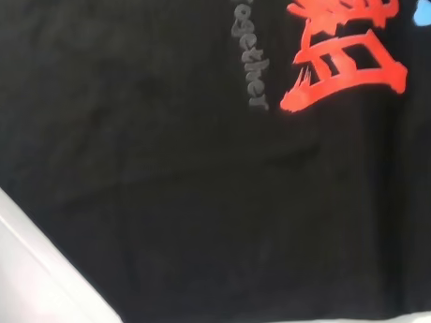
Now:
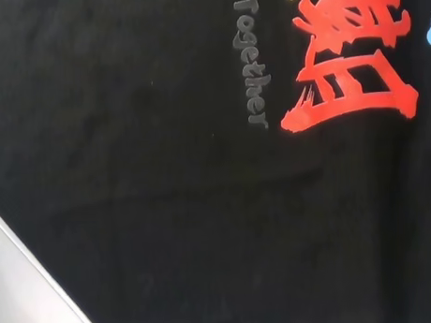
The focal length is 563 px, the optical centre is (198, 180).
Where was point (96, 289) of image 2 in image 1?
[107, 272]
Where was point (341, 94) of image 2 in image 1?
[337, 72]
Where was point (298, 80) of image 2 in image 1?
[295, 62]
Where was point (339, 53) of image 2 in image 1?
[334, 34]
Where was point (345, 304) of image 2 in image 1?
[347, 270]
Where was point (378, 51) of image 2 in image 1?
[369, 30]
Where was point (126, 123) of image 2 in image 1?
[132, 111]
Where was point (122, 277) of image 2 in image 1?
[132, 259]
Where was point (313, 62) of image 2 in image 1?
[309, 44]
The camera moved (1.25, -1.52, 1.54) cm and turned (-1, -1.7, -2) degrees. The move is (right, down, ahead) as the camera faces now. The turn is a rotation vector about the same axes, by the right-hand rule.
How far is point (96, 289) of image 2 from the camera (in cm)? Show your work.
Match in image 1: (107, 272)
Lens distortion: small
Without the rotation = (107, 272) rotated by (1, 1.7, 2) degrees = (121, 259)
Shift in y = 259 - 289 = -30 px
Pixels from centre = 259 - 180 = 79 px
Depth = (focal length * move down - pixels from centre * move ahead) / shift = (563 * (-1.52) - 79 * 1.54) / (-30) = (-855.76 - 121.66) / (-30) = -977.42 / (-30) = 32.6 cm
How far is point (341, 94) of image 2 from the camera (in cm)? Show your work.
Match in image 1: (337, 72)
Lens distortion: small
Without the rotation = (337, 72) rotated by (1, 1.7, 2) degrees = (359, 66)
Shift in y = 66 - 94 = -28 px
Pixels from centre = 66 - 180 = -114 px
Depth = (focal length * move down - pixels from centre * move ahead) / shift = (563 * (-1.52) - (-114) * 1.54) / (-28) = (-855.76 - (-175.56)) / (-28) = -680.2 / (-28) = 24.3 cm
